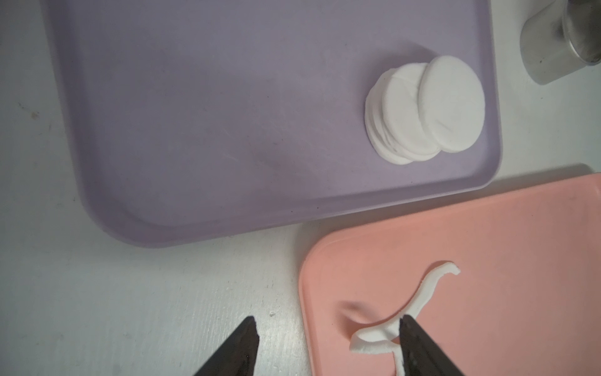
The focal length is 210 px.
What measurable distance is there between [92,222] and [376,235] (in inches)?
7.78

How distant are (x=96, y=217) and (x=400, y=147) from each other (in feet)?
0.661

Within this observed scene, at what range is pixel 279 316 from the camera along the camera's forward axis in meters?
0.159

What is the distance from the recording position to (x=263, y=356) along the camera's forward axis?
0.156 meters

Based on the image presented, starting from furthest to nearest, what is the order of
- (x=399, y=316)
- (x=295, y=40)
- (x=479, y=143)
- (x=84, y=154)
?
(x=479, y=143), (x=399, y=316), (x=295, y=40), (x=84, y=154)

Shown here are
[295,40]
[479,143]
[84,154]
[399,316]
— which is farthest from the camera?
[479,143]

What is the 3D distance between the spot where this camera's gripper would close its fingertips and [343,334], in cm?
9.7

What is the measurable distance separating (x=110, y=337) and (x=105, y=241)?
57 mm

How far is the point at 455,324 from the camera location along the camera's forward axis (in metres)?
0.199

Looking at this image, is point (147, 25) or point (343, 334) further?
point (343, 334)

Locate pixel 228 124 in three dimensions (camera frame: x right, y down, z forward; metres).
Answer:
(-0.059, -0.047, 0.148)

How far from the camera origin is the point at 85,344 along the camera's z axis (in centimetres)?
13.0

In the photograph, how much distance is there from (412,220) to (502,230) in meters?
0.110

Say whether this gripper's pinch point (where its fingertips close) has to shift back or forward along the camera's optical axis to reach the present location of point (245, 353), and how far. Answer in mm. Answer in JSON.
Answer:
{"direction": "back", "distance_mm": 19}

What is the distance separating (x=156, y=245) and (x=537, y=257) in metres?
0.358

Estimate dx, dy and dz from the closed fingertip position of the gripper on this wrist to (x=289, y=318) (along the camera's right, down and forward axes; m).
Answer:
(-0.017, 0.037, 0.065)

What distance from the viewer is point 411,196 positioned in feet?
0.601

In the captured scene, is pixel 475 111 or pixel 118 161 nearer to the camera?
pixel 118 161

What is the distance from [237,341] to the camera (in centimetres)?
7.4

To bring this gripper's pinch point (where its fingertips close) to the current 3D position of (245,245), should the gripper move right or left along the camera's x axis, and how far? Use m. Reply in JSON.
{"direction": "left", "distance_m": 0.048}

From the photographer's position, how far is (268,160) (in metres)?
0.155

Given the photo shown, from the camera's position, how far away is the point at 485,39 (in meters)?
0.209

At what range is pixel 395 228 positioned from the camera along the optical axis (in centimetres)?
18.3

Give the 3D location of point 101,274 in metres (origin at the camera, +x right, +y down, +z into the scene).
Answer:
(-0.133, 0.046, 0.132)

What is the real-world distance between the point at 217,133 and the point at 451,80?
0.171 m

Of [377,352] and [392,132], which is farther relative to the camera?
[377,352]

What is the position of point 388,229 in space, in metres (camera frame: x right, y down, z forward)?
(0.066, 0.027, 0.182)
